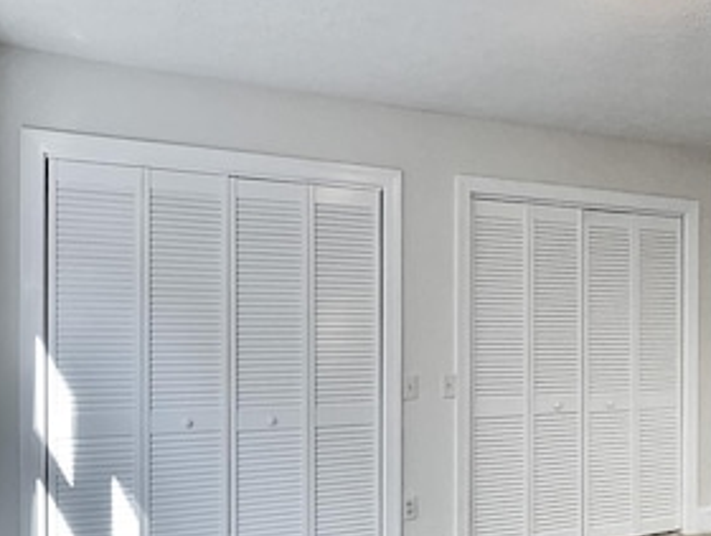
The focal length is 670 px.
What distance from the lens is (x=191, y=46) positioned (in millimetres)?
3068

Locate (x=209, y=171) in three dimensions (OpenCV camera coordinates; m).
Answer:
(-0.64, -0.42, 3.34)

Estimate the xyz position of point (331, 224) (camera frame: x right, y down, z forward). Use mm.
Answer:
(-88, -194, 3477)

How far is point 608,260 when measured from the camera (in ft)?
12.8

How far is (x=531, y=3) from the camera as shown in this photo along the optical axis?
245 cm

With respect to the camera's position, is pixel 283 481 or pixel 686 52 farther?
pixel 283 481

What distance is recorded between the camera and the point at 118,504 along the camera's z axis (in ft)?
10.2

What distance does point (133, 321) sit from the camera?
3.21m

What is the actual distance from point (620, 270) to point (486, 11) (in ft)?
6.66

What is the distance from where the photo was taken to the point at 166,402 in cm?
320

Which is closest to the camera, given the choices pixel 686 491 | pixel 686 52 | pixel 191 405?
pixel 686 52

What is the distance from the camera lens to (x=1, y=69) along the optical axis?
321 cm

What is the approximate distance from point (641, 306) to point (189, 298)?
8.56 ft

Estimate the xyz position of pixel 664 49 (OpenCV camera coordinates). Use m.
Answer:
(1.29, -0.89, 2.72)

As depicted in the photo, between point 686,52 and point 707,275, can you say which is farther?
point 707,275

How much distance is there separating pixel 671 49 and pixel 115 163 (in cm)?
245

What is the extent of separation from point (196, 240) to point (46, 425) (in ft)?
3.36

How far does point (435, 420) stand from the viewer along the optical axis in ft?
11.5

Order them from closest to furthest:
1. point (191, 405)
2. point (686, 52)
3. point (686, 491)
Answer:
1. point (686, 52)
2. point (191, 405)
3. point (686, 491)

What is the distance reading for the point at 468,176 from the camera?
3.69 metres

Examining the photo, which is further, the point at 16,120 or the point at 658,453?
the point at 658,453

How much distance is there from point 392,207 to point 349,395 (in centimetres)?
99

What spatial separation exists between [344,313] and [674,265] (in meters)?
2.15
